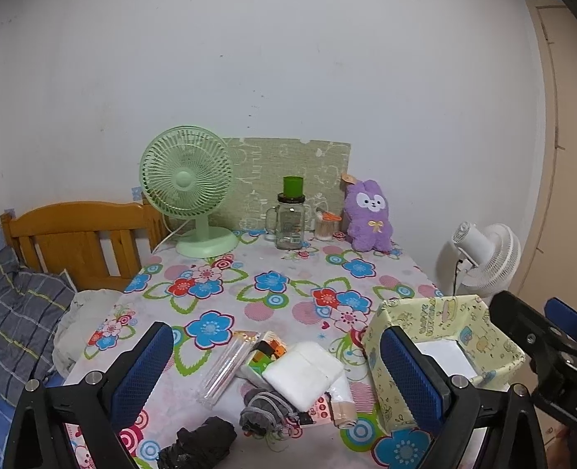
In this image, the depth of point (x=319, y=424) is roughly 24 cm.
The estimated depth of point (x=260, y=222) from the camera is 79 cm.
When point (x=298, y=224) and point (x=143, y=417) are compared by distance to the camera, the closer is point (x=143, y=417).
Point (x=241, y=95) appears at a camera distance of 64 cm.
